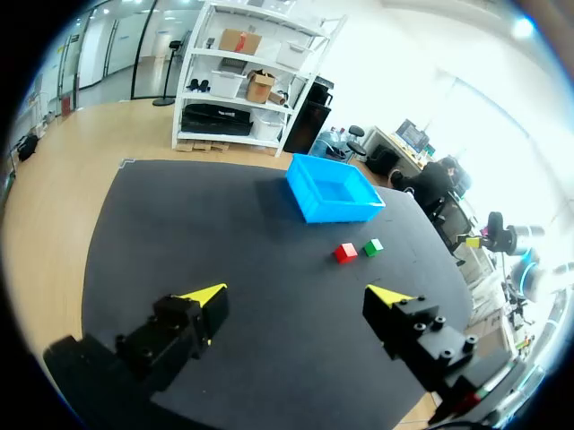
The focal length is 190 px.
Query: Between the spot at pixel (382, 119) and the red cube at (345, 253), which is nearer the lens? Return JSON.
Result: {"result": "red cube at (345, 253)"}
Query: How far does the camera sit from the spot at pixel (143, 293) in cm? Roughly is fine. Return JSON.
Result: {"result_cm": 18}
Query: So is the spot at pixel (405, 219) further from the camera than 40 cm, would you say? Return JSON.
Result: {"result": true}
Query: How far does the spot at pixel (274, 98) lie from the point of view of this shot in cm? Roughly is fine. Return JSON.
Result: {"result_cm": 153}
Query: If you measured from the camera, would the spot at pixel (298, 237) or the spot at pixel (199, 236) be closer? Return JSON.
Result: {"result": "spot at pixel (199, 236)"}
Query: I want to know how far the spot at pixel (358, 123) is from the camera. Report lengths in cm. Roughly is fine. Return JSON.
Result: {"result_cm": 236}
